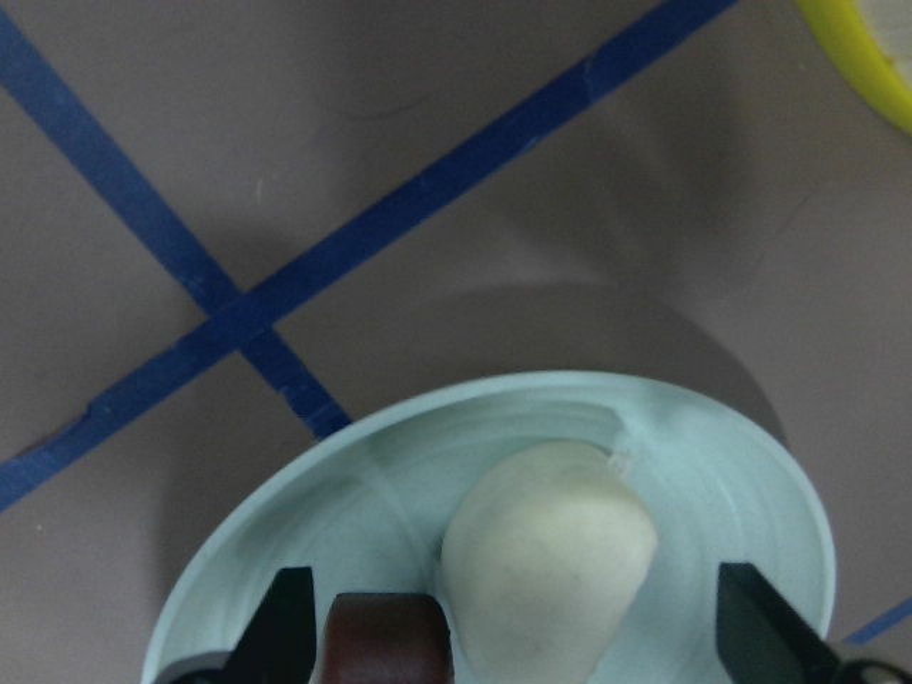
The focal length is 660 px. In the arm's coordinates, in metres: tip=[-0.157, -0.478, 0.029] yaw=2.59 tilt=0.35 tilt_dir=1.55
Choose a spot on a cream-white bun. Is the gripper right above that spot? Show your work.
Cream-white bun: at (549, 549)
Going straight down, the gripper lands at: (510, 580)
Error right in the picture ≈ 0.008 m
Error up in the picture ≈ 0.011 m
Picture right, in the arm's axes = (cos(yaw), sin(yaw)) = (cos(2.59), sin(2.59)) = (-0.852, 0.524)
Picture up, in the arm's axes = (-sin(yaw), cos(yaw)) = (-0.524, -0.852)
Move = error right * picture right + error up * picture up = 0.008 * (-0.852, 0.524) + 0.011 * (-0.524, -0.852) = (-0.013, -0.005) m
New position = tip + move = (-0.157, -0.478) + (-0.013, -0.005) = (-0.170, -0.483) m
Distance to move = sqrt((-0.013)^2 + (-0.005)^2) = 0.014 m
Lined up (within 0.02 m)? 0.014 < 0.02, so yes
